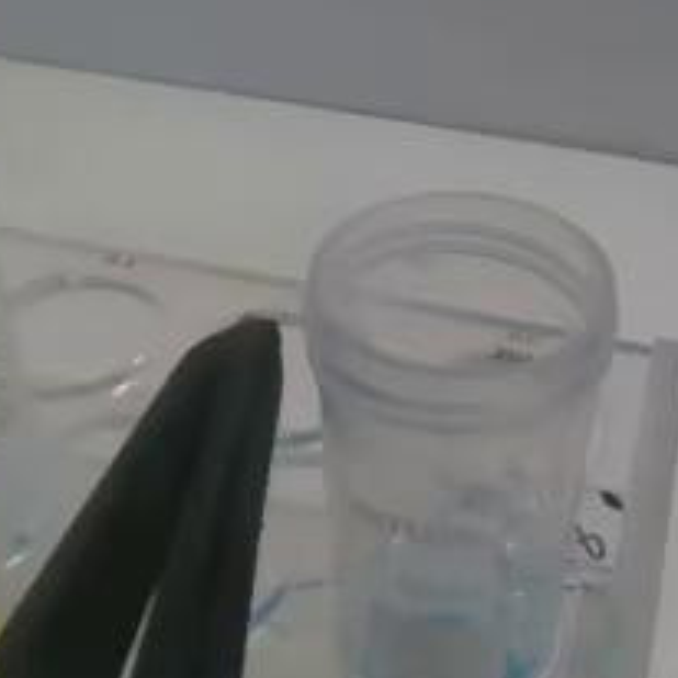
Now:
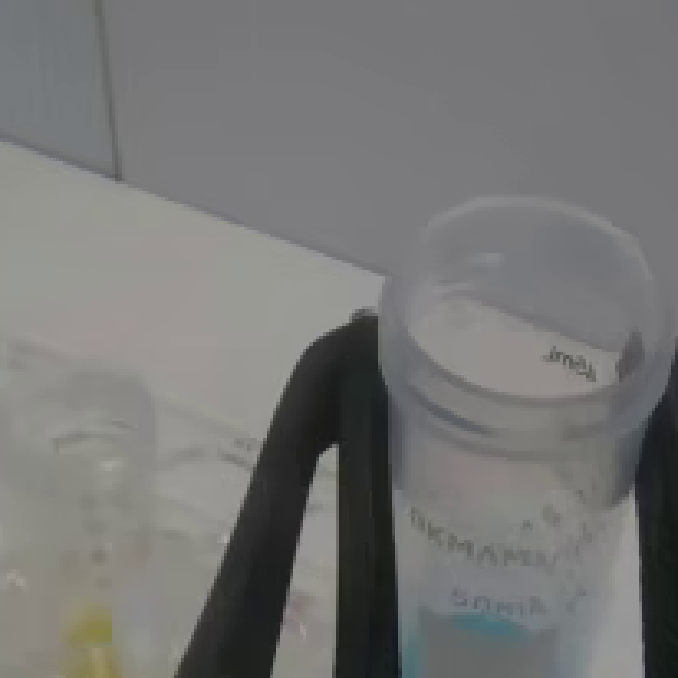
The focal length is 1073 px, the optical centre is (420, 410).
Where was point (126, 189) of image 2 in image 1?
out of view
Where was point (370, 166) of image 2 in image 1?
out of view
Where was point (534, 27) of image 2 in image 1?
out of view
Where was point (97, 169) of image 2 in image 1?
out of view
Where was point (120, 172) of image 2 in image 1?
out of view
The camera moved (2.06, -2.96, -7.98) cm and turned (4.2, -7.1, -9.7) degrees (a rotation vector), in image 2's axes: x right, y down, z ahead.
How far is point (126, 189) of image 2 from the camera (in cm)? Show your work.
Match in image 1: out of view, so can't triangulate
Depth ≈ 50.1 cm
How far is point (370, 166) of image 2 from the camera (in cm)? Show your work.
Match in image 1: out of view, so can't triangulate
Depth ≈ 43.4 cm
